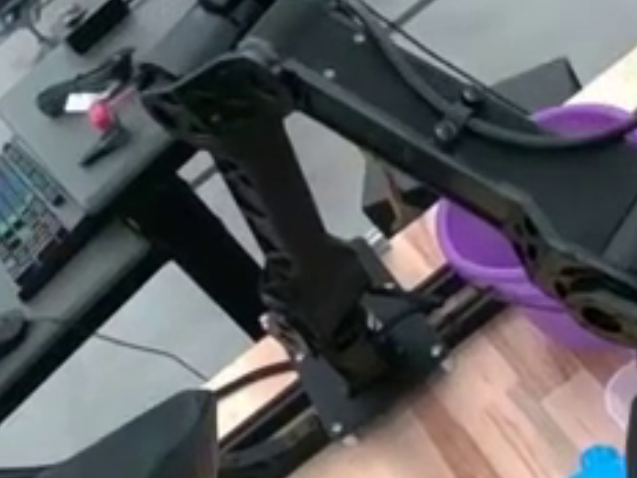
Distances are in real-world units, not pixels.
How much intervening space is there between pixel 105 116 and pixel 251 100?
0.746 m

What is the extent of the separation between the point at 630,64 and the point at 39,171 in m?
0.831

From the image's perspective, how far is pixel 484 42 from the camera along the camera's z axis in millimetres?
2823

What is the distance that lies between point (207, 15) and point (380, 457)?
1.355 feet

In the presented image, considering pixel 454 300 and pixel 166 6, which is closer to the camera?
pixel 454 300

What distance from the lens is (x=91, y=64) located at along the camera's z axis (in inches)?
53.13

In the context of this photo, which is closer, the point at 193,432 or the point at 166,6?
the point at 193,432

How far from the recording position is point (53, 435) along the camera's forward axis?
2.610 meters

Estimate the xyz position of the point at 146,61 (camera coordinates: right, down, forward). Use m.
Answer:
(-0.091, -0.094, 0.480)

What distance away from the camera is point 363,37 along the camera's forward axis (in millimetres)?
422

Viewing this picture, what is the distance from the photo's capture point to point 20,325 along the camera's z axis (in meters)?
1.087

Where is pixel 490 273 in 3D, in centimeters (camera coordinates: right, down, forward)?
(12.0, 2.4, 62.0)

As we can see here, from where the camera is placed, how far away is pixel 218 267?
1.167m

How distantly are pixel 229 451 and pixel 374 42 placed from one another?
490mm

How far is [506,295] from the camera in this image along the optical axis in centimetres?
63.2

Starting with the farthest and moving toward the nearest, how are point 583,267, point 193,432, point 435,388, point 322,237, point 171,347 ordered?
point 171,347 > point 435,388 > point 322,237 > point 583,267 > point 193,432

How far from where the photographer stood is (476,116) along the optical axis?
0.397 metres

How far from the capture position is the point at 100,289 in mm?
1087

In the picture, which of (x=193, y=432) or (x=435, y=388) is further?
(x=435, y=388)

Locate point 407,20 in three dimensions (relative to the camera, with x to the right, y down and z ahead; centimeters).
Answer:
(32.1, -77.5, 320.5)

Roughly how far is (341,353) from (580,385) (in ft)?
0.641

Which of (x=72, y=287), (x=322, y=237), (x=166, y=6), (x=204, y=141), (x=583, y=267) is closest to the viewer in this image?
(x=583, y=267)

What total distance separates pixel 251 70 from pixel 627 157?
0.178m
